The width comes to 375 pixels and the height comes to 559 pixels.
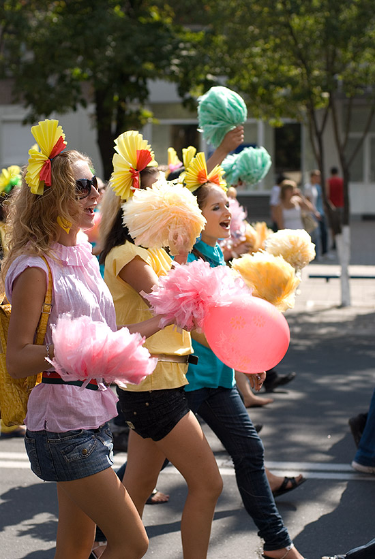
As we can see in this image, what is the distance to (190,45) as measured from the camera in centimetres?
2434

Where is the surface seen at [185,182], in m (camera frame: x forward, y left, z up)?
(7.64, 0.01, 0.48)

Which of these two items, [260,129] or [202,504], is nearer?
[202,504]

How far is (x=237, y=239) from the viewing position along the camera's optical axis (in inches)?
435

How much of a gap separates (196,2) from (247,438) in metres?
19.1

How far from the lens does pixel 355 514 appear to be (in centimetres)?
870

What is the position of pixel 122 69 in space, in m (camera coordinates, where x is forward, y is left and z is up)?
(23.39, 0.98, 3.17)

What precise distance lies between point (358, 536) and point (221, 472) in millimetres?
2033

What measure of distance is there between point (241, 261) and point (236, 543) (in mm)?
1743

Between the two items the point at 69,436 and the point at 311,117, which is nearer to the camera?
the point at 69,436

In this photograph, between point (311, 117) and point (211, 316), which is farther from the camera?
point (311, 117)

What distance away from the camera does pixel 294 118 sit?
79.5 ft

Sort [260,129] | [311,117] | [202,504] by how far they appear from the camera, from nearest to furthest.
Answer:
[202,504] < [311,117] < [260,129]

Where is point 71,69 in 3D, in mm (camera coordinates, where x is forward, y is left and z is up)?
(23234, 1736, 3146)

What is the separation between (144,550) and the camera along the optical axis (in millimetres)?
5305

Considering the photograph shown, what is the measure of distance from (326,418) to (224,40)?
35.4ft

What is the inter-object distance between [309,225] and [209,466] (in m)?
21.7

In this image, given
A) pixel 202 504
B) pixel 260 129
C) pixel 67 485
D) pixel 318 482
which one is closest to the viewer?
pixel 67 485

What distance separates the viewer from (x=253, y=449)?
7.17m

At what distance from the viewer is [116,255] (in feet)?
21.7

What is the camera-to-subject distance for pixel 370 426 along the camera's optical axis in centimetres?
970

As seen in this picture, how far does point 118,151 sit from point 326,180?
35503 millimetres

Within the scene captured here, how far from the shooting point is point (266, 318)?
5.88 meters
